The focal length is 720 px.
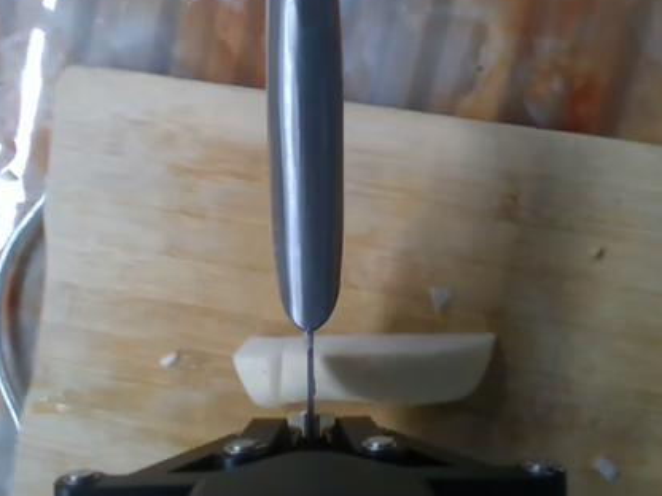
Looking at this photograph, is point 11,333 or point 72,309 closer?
point 72,309

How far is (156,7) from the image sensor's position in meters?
0.323

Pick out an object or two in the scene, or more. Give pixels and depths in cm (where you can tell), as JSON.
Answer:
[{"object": "steel knife", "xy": [306, 140]}, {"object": "wooden cutting board", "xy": [575, 269], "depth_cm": 29.1}, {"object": "white radish", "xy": [366, 368], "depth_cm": 26.9}]

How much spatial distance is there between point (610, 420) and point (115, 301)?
21.6 centimetres

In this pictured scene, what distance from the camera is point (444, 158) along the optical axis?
29.4 cm

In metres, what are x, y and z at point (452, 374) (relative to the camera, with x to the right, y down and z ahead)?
(0.049, 0.051, 0.290)

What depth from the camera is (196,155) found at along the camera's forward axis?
309mm

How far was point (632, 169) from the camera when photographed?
284 mm

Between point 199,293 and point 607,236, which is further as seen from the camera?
point 199,293

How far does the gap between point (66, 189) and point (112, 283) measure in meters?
0.047

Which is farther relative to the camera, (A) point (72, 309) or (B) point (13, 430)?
(B) point (13, 430)

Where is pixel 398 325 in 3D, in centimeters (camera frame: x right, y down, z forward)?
(2.9, 3.3, 30.4)

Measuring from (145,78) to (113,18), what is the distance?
0.041 m

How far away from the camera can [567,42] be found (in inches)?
11.79

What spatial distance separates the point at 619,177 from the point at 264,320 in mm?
157

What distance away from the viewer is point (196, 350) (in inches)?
12.55

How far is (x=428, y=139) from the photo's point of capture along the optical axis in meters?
0.295

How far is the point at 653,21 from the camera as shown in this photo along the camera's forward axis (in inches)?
11.58
